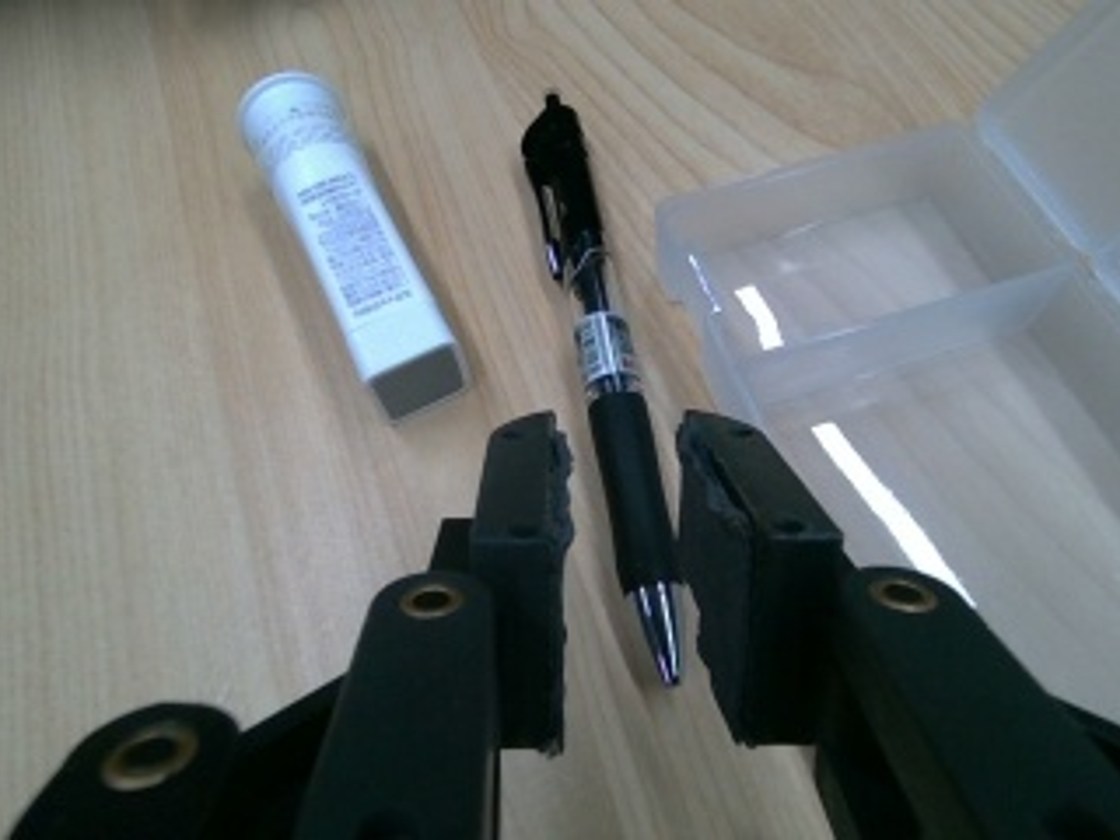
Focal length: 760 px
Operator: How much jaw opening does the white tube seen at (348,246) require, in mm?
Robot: 18 millimeters
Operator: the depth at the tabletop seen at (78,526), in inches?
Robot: 6.1 inches
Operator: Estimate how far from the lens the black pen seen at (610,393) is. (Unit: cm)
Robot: 14.1 centimeters
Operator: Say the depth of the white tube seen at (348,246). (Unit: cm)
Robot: 15.7 centimeters
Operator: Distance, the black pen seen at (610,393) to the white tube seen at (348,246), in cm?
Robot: 6.3 centimeters
